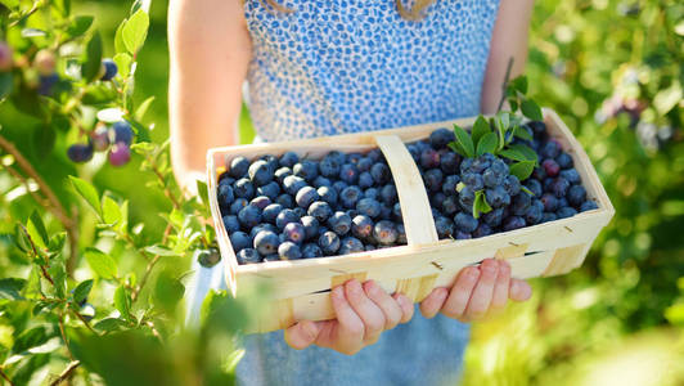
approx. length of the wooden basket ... 11.5 inches.
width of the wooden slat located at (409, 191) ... 0.8 inches.
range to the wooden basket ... 19.2 inches.
